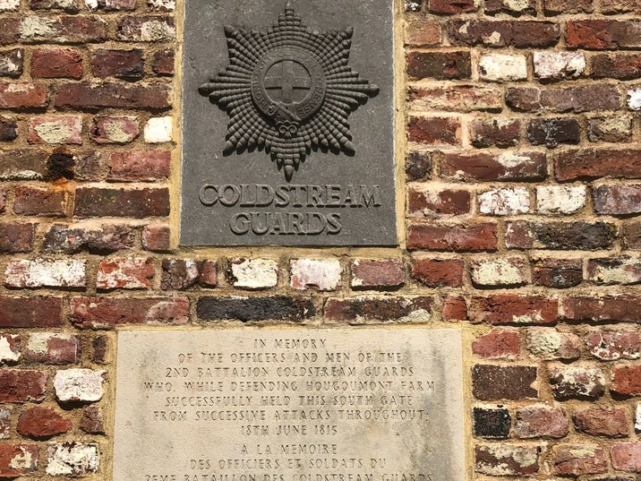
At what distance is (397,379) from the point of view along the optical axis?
2732mm

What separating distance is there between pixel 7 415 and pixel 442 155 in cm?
155

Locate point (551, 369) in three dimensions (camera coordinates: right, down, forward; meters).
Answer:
(0.71, 0.39, 2.74)

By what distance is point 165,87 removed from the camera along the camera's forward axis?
298 centimetres

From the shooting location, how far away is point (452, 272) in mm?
2817

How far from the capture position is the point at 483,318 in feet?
9.11

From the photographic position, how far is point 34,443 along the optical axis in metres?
2.75

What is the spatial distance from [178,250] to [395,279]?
0.68 metres

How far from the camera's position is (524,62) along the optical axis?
9.69ft

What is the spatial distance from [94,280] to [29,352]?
0.94 ft

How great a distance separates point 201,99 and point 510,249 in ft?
3.58

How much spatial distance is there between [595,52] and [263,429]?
1607 millimetres

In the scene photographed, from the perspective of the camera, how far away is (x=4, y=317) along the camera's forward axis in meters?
2.83

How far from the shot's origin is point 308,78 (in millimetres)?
2949

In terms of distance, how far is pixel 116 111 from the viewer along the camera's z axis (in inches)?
117

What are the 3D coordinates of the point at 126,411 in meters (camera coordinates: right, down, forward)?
(-0.58, 0.51, 2.74)

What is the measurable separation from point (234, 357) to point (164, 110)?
829mm

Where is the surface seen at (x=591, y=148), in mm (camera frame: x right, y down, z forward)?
(867, -295, 2886)
